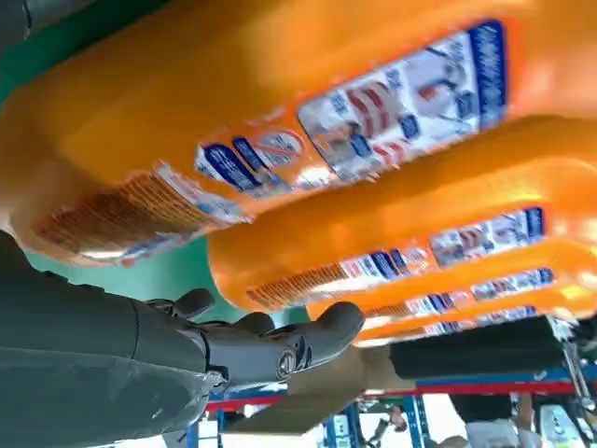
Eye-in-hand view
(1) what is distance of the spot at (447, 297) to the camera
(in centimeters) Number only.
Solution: 31.1
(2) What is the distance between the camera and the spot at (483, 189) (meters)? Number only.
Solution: 0.209
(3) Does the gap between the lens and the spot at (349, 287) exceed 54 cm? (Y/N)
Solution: N
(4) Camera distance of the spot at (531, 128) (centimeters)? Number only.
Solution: 20.5
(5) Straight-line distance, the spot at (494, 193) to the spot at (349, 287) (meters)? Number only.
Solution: 0.096
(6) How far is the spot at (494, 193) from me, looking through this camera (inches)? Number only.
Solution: 8.2
